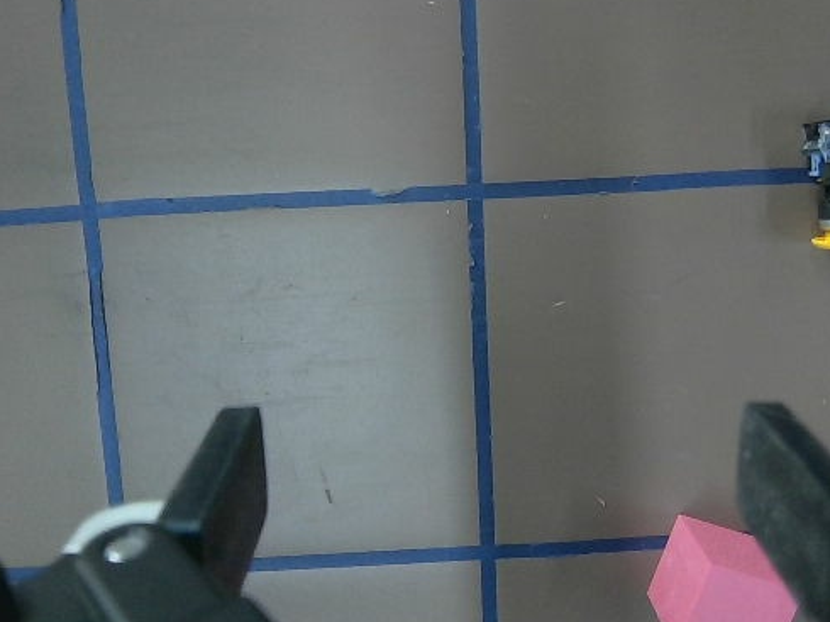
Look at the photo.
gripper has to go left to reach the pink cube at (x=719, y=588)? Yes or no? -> No
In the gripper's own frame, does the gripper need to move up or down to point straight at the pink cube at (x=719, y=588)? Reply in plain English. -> In the end effector's frame, the vertical direction toward the pink cube at (x=719, y=588) is down.
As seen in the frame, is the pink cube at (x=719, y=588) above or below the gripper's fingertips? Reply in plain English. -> In the frame, the pink cube at (x=719, y=588) is below the gripper's fingertips.
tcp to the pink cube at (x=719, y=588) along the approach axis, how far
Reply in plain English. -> Along the tool axis, the pink cube at (x=719, y=588) sits beyond the tool tip by 26.0 centimetres.
